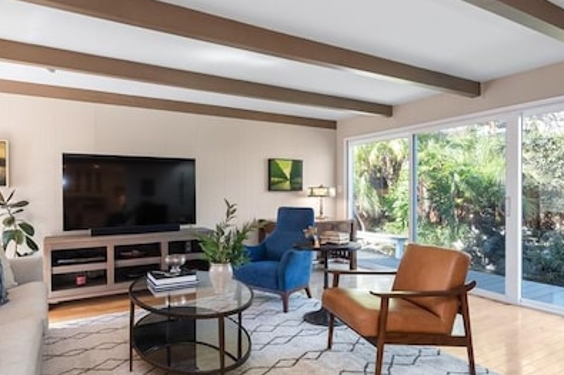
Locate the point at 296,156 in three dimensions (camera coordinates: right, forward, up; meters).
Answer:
(0.21, 6.11, 0.49)

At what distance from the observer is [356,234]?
20.0 feet

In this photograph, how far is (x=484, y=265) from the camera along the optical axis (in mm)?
4511

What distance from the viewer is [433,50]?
345 cm

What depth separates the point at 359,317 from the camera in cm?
237

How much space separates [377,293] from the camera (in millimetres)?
2249

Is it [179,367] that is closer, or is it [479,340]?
[179,367]

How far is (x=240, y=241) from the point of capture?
2792 millimetres

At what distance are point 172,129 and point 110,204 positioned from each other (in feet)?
4.26

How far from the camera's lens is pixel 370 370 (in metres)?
2.51

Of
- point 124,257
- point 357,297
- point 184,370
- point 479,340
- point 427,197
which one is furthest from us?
point 427,197

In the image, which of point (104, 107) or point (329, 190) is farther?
point (329, 190)

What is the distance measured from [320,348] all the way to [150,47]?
9.02 ft

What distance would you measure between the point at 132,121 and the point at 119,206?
3.63 feet

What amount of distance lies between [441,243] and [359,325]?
2.98m

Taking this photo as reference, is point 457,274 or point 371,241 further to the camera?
point 371,241

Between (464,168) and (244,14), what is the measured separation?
3.30m

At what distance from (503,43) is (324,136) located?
10.9 feet

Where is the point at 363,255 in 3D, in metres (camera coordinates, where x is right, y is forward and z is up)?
(1.26, 6.10, -1.08)

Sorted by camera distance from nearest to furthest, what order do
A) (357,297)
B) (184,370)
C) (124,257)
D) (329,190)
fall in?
(184,370) → (357,297) → (124,257) → (329,190)

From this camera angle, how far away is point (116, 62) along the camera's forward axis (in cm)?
343

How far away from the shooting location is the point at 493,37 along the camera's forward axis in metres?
3.19

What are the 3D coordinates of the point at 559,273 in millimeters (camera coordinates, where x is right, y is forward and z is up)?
(2695, 3914, -841)
